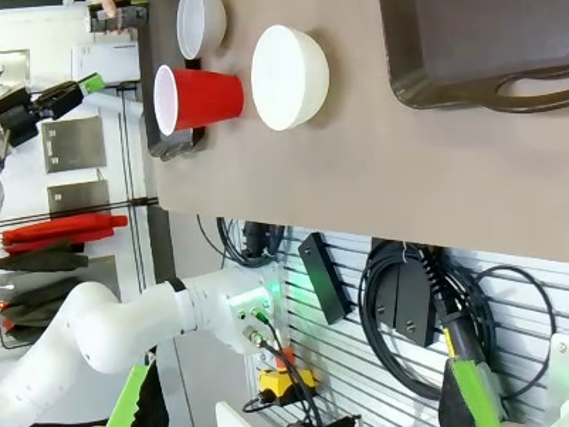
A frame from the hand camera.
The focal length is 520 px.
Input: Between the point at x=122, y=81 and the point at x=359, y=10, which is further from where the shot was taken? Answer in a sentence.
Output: Looking at the point at x=359, y=10 and the point at x=122, y=81, the one further back is the point at x=122, y=81.
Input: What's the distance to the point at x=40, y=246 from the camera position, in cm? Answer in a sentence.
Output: The distance from the camera to the point at x=40, y=246 is 389.8cm.
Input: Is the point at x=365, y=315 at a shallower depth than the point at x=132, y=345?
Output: yes
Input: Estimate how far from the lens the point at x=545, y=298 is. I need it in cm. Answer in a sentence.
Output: The distance from the camera to the point at x=545, y=298 comes out to 49.8cm.
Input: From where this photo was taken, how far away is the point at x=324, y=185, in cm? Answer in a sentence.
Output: Along the camera's viewing axis, the point at x=324, y=185 is 58.0cm out.
